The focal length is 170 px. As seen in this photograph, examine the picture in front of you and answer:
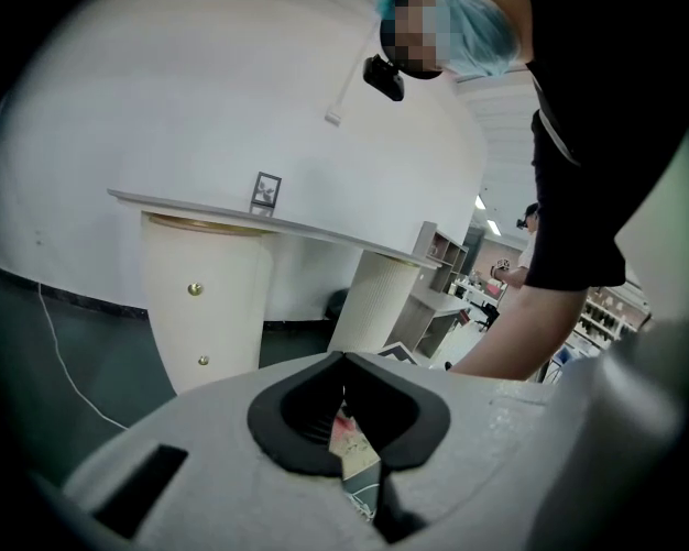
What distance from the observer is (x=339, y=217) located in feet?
3.022

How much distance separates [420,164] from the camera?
1051 millimetres

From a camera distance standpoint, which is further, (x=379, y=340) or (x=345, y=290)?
(x=345, y=290)

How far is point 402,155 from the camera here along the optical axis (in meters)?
0.950

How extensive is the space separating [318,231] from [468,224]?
222.6 cm

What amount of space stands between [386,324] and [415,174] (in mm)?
1086

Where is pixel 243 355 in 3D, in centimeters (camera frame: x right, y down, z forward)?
(-31.6, 25.6, 44.6)

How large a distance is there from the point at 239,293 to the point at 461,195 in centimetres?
208.6

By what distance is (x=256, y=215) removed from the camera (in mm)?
234

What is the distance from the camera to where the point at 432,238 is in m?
1.241

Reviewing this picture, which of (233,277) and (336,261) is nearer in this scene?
(233,277)

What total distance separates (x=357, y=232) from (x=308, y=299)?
0.528 m

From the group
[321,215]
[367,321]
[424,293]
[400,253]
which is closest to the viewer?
[400,253]

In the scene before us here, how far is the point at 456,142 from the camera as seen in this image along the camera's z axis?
114.4cm

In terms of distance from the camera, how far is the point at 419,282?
1.607 meters

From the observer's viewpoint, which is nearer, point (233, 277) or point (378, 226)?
point (233, 277)

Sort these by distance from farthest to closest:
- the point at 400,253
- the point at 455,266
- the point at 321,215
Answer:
the point at 455,266
the point at 321,215
the point at 400,253

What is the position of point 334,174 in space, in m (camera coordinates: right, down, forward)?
(-0.055, -0.546, 0.806)

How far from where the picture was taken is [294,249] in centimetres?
86.8

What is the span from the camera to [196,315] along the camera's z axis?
0.934 feet

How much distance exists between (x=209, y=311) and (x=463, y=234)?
2388mm

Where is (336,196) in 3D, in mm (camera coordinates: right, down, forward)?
(-45, -440, 863)

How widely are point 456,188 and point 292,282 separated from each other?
1.759 m
